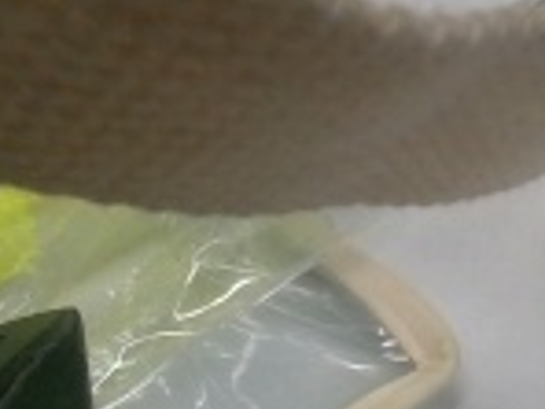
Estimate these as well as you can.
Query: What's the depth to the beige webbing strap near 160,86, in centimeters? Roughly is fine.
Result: 4cm
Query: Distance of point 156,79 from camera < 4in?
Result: yes
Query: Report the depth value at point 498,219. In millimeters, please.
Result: 210mm
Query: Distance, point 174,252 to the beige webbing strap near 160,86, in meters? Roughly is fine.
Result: 0.14m
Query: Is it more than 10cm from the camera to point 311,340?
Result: yes
